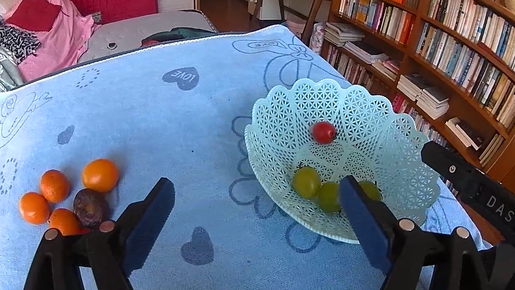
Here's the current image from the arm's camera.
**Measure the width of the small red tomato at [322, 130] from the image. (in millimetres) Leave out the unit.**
29

